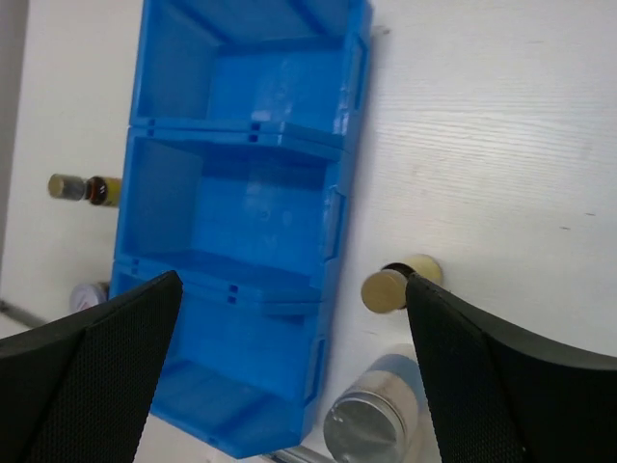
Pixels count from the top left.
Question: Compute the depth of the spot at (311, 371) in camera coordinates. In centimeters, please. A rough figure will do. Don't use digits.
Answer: thirty-nine centimetres

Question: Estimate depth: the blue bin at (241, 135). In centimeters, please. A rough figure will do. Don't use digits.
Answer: thirty-five centimetres

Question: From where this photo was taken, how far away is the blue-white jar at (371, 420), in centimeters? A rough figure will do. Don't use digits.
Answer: twenty-six centimetres

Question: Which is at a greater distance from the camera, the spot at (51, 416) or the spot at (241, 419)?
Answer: the spot at (241, 419)

